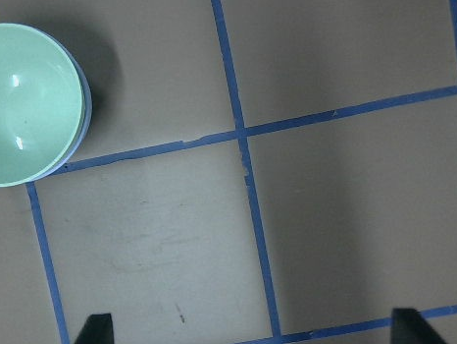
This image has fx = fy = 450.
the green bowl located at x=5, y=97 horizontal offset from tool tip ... Left by 23 cm.
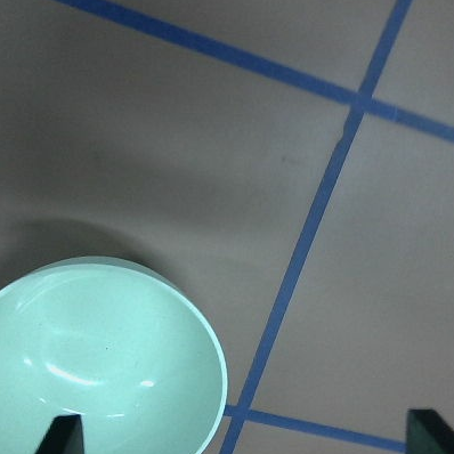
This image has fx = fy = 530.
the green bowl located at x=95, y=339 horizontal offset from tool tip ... Left by 8 cm.
